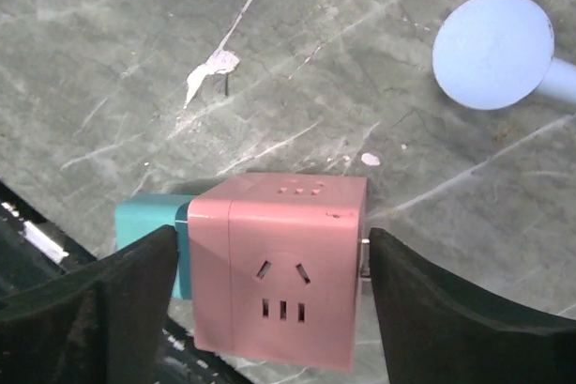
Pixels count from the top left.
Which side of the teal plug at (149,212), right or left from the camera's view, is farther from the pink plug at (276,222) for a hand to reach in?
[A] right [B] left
[B]

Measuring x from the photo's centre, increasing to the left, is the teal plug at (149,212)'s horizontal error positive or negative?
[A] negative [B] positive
[B]

